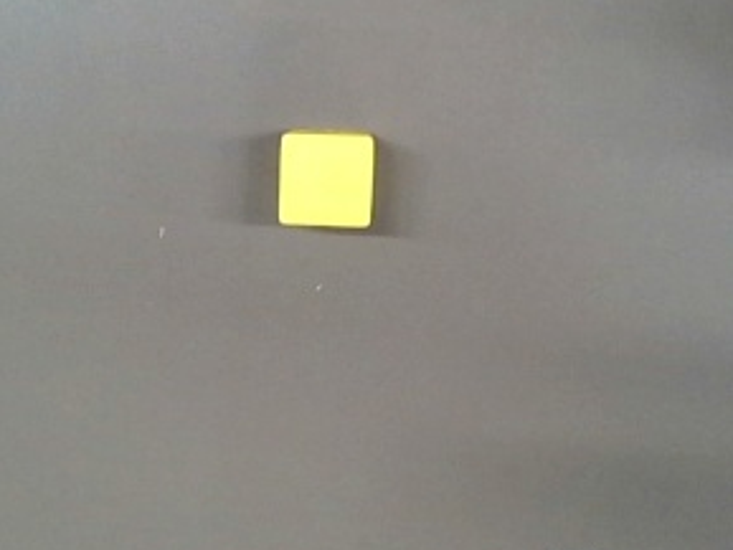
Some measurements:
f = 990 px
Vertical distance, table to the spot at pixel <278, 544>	0 cm.
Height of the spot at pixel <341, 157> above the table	5 cm.
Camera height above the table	57 cm.
